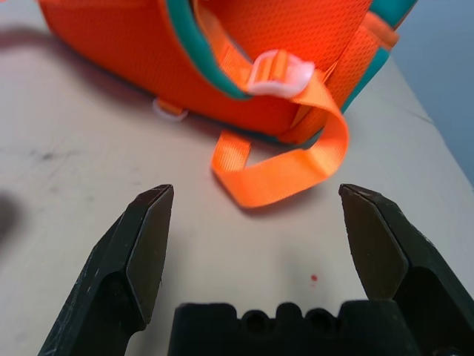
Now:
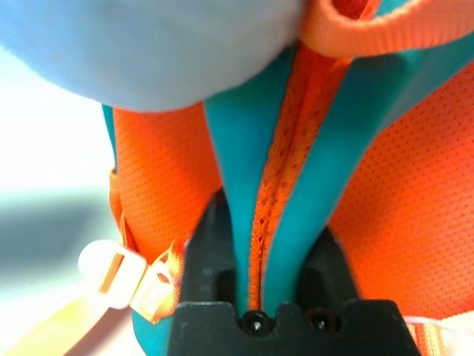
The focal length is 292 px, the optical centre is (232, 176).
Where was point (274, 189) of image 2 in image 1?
out of view
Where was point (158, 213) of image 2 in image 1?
out of view
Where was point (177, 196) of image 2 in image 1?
out of view
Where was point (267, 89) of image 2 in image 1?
out of view
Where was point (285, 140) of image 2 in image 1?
out of view
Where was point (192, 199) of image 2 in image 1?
out of view
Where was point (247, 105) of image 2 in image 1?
out of view
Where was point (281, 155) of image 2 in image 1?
out of view
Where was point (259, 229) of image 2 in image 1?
out of view
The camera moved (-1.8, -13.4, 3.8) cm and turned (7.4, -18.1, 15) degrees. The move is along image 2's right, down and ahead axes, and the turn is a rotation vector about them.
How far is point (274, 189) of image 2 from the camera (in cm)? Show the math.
Same point in image 1: out of view, so can't triangulate
Estimated depth ≈ 8.2 cm
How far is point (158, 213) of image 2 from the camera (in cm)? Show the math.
Same point in image 1: out of view, so can't triangulate
Estimated depth ≈ 12.7 cm
